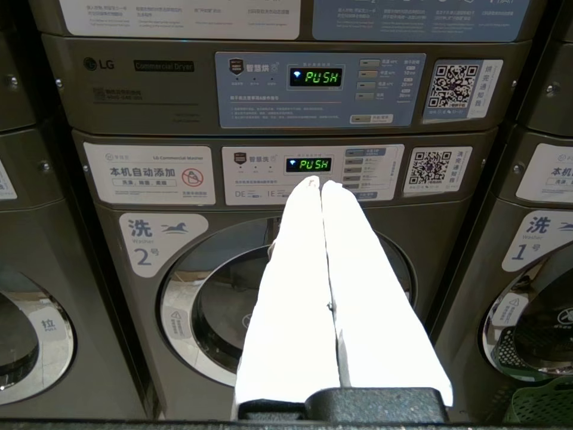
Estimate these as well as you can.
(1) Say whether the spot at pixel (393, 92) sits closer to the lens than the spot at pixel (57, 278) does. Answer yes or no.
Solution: Yes
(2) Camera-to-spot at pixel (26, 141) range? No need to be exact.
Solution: Around 582 millimeters
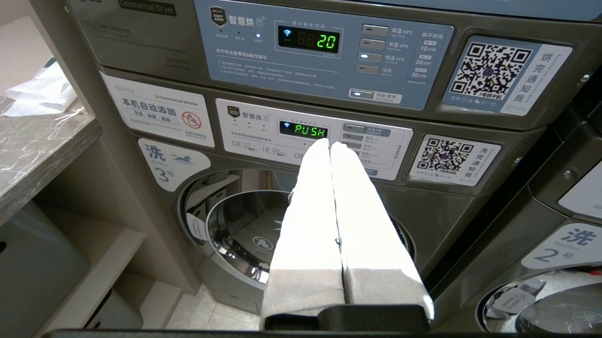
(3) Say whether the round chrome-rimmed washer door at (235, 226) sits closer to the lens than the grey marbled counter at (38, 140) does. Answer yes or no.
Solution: No
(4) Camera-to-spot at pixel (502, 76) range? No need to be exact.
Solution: Around 338 millimeters
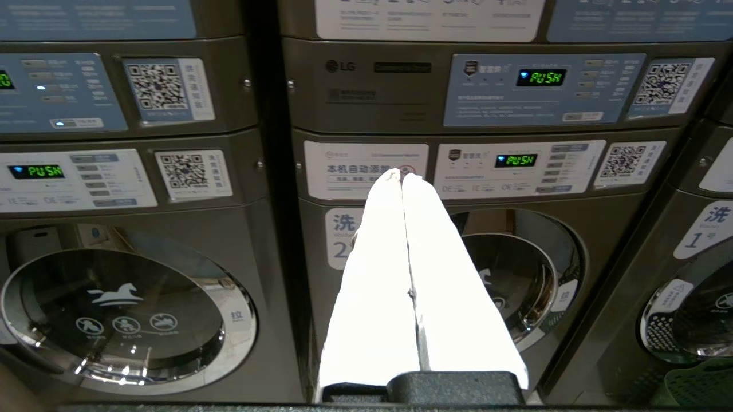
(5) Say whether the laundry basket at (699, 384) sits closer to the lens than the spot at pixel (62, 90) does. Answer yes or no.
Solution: No
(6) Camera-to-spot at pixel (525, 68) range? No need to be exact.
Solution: Around 514 millimeters
